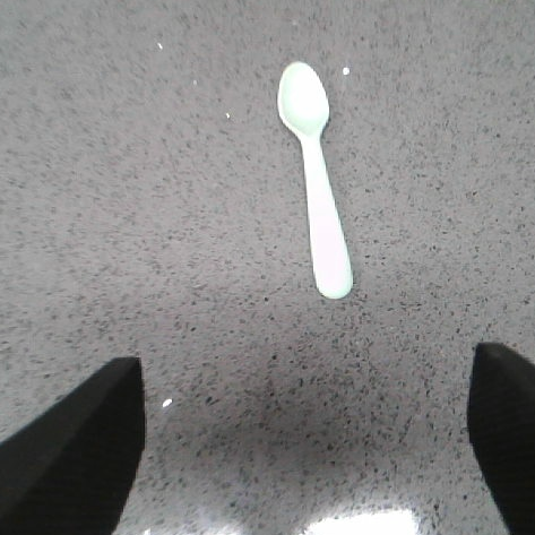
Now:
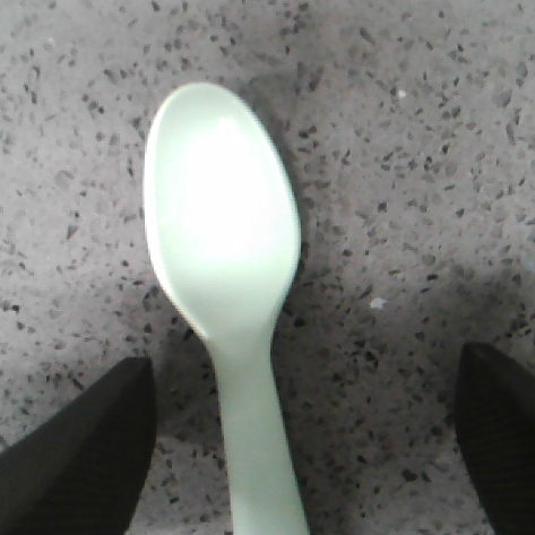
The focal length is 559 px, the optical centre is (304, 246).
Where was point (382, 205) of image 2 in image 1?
[356, 107]
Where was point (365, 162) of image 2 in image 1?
[350, 95]
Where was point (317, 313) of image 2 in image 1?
[334, 139]
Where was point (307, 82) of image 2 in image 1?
[329, 71]
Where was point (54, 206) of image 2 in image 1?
[241, 103]
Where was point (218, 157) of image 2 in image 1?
[303, 82]
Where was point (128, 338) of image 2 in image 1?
[266, 144]
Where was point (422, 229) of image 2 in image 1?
[370, 115]
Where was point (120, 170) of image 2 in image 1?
[265, 93]
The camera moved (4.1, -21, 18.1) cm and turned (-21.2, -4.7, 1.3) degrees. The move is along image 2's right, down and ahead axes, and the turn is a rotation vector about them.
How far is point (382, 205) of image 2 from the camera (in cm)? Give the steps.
In image 1: (356, 107)
Lens distortion: small
Without the rotation = (356, 107) rotated by (21.2, 4.7, -1.3) degrees = (411, -154)
Disparity in y = -154 − 205 = -359 px
Pixels from centre = -154 − 246 = -400 px
Depth = (focal length × move down − pixels from centre × move ahead) / disparity = (559 × (-21) − (-400) × 18.1) / (-359) = (-11739 − (-7240)) / (-359) = -4499 / (-359) = 12.5 cm
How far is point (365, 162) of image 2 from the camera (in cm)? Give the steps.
In image 1: (350, 95)
Lens distortion: small
Without the rotation = (350, 95) rotated by (21.2, 4.7, -1.3) degrees = (404, -170)
Disparity in y = -170 − 162 = -332 px
Pixels from centre = -170 − 246 = -416 px
Depth = (focal length × move down − pixels from centre × move ahead) / disparity = (559 × (-21) − (-416) × 18.1) / (-332) = (-11739 − (-7529.6)) / (-332) = -4209.4 / (-332) = 12.7 cm
